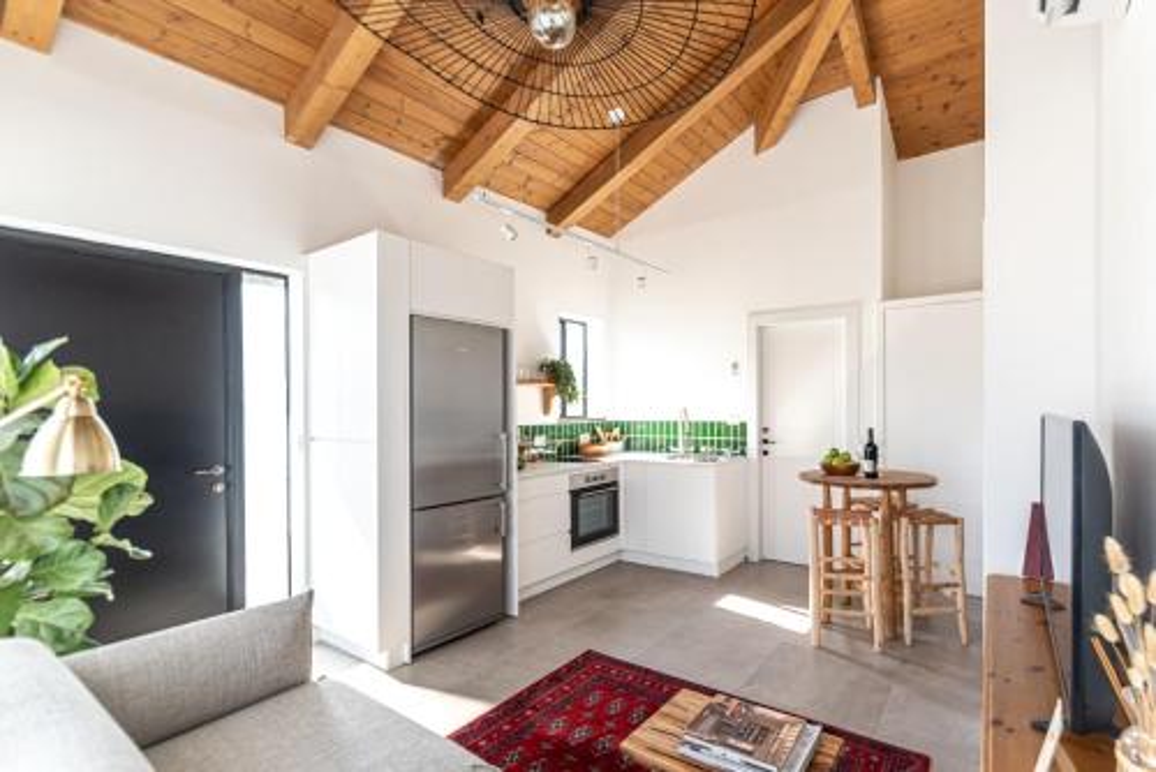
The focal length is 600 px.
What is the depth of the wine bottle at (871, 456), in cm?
357.2
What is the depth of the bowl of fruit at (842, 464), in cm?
367.8
